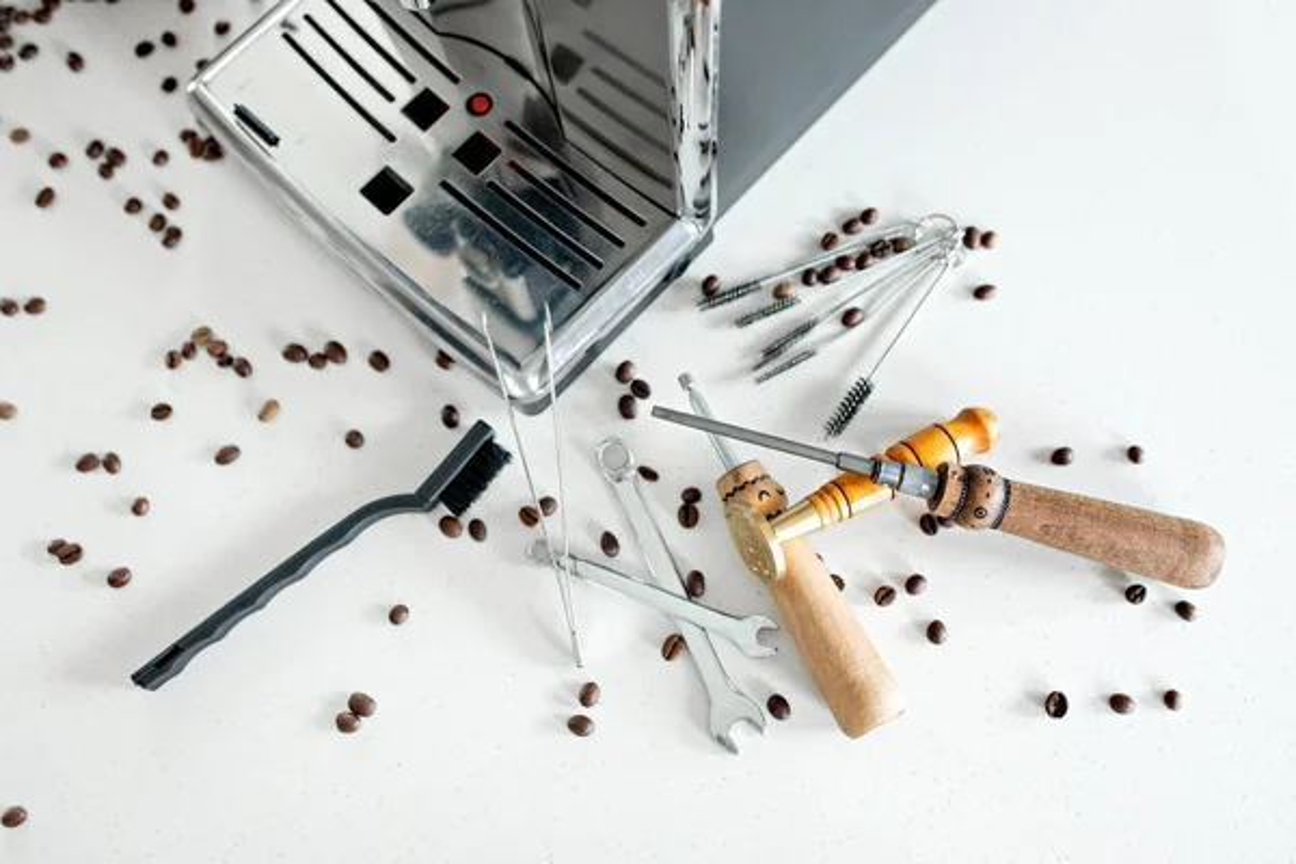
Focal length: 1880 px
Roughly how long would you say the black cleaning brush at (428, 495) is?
0.175 m.

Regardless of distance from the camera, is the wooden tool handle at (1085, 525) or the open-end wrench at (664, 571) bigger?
The open-end wrench.

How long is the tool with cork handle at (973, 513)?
0.221 m.

